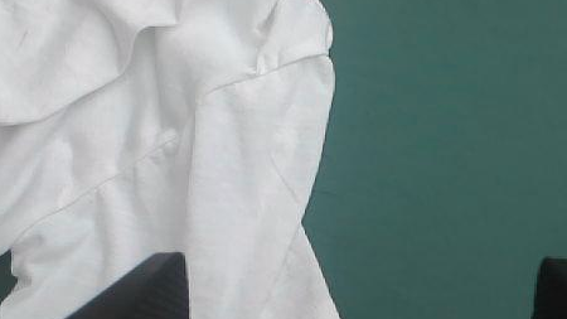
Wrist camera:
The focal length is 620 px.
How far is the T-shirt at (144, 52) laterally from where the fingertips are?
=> left: 5 in
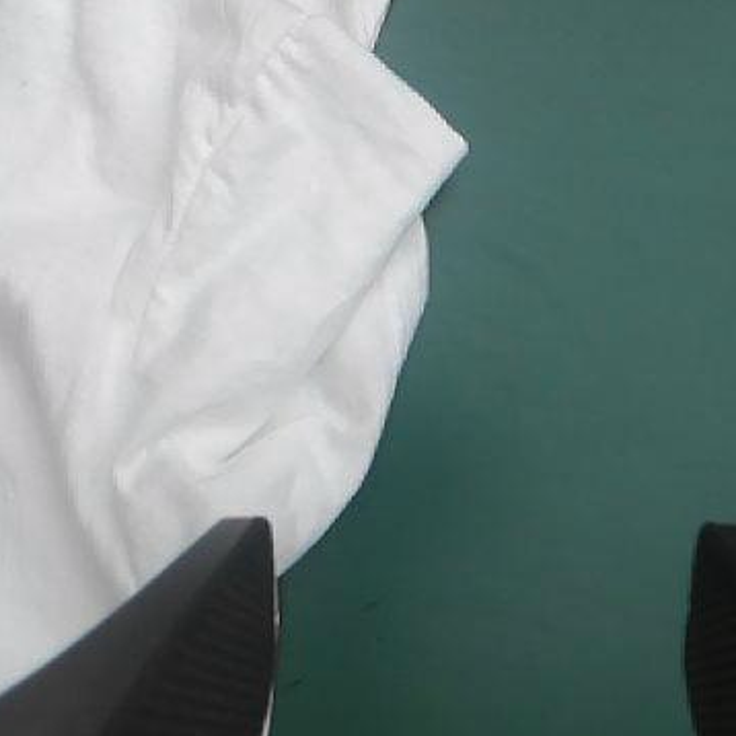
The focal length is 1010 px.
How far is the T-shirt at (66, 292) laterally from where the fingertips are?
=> left: 5 in
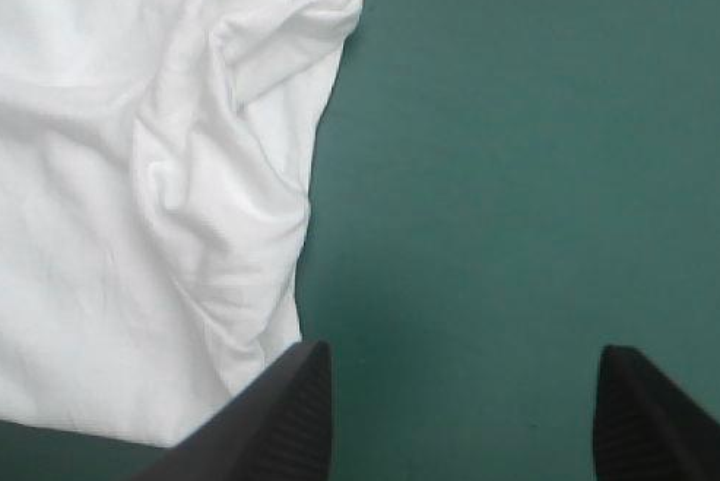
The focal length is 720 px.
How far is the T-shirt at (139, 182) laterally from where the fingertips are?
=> left: 5 in
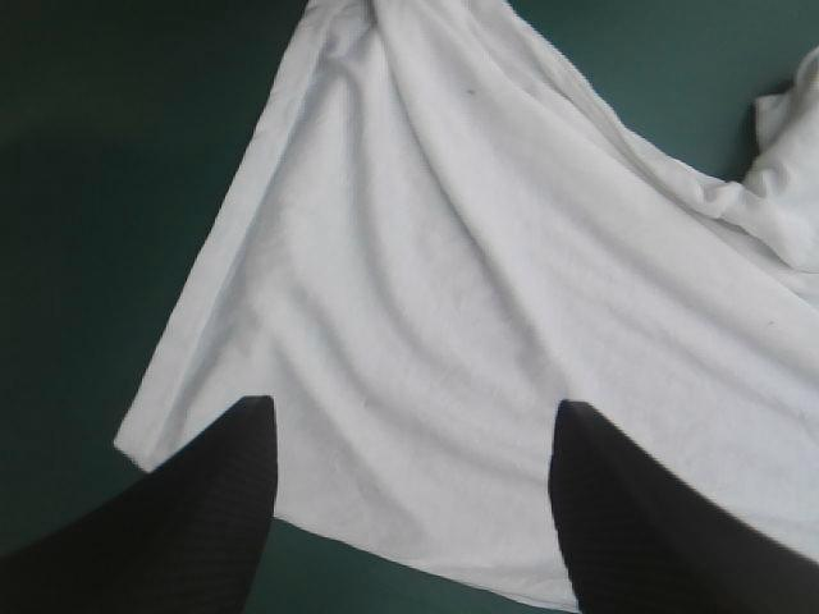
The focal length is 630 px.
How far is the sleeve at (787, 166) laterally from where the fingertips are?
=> right: 9 in
